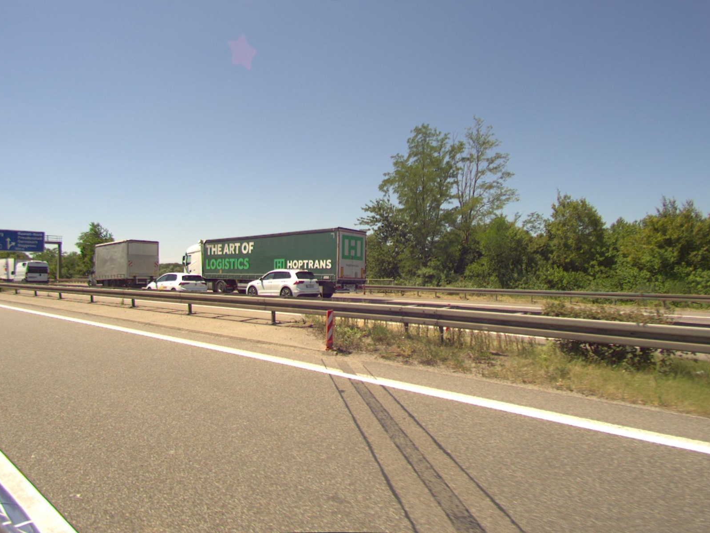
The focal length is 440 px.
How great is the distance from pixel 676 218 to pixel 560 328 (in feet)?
78.8

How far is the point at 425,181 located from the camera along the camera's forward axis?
35467 mm

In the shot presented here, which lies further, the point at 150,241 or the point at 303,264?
the point at 150,241

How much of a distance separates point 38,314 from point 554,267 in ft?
88.8

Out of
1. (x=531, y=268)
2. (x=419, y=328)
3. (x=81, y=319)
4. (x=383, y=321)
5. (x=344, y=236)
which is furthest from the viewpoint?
(x=531, y=268)

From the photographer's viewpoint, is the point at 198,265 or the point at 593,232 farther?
the point at 198,265

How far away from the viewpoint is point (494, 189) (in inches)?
1429

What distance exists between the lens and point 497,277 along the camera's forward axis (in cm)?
2995

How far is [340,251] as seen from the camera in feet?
80.2

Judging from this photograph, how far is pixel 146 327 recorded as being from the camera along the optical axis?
11.5 m

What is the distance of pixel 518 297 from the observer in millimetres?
27461

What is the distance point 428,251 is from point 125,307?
23.9m

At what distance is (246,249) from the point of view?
29.7 metres

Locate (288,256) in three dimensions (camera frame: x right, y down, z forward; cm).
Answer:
(-412, -58, 2713)

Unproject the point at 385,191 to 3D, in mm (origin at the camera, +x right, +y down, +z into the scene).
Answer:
(2403, -5700, 34524)

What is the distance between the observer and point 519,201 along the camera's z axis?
3385cm

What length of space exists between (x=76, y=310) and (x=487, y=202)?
29819 millimetres

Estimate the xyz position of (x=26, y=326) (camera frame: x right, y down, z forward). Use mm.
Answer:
(-8911, 1569, 11686)

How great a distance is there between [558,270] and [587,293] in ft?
14.6

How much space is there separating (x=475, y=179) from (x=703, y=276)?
1702cm

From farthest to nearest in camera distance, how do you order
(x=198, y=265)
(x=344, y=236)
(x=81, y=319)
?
(x=198, y=265)
(x=344, y=236)
(x=81, y=319)

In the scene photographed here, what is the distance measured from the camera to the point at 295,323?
36.7 ft
